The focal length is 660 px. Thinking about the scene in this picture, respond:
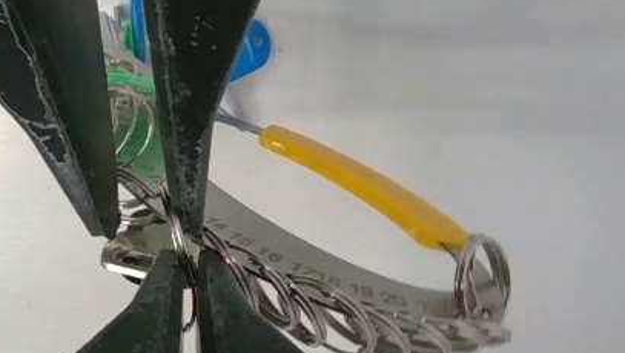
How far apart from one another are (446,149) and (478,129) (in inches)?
0.66

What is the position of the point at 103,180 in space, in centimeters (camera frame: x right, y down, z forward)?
(-4.1, 0.1, 12.6)

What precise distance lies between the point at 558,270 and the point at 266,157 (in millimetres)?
164

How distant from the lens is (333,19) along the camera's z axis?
0.289 meters

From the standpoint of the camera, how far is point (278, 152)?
300 millimetres

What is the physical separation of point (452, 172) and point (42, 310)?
8.45 inches

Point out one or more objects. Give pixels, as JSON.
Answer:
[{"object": "band", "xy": [343, 284]}]

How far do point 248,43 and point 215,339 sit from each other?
0.679 feet

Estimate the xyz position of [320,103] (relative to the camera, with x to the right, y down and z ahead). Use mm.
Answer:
(2, -33, 302)

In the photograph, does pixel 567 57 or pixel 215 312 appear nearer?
pixel 215 312

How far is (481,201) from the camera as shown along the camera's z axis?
336mm

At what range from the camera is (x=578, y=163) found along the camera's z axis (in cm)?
33.7

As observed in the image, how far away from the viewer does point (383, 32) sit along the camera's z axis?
0.295 m

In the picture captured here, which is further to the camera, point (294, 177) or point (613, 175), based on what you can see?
point (613, 175)

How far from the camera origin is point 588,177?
13.43 inches

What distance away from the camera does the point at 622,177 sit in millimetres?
344

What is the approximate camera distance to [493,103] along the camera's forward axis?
317 millimetres

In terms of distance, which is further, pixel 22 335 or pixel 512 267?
pixel 512 267
